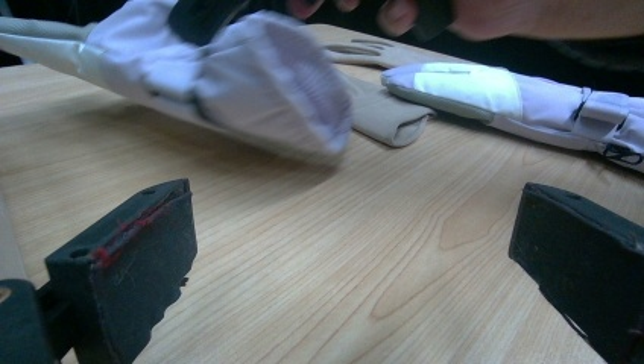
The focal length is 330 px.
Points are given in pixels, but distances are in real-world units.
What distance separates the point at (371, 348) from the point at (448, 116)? 9.9 in
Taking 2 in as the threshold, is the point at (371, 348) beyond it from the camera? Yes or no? yes
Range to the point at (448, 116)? 12.5 in
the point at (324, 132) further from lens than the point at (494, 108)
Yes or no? no
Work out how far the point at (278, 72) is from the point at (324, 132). 1.9 in
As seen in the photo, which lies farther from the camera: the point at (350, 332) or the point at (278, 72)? the point at (278, 72)
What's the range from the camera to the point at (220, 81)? 6.6 in
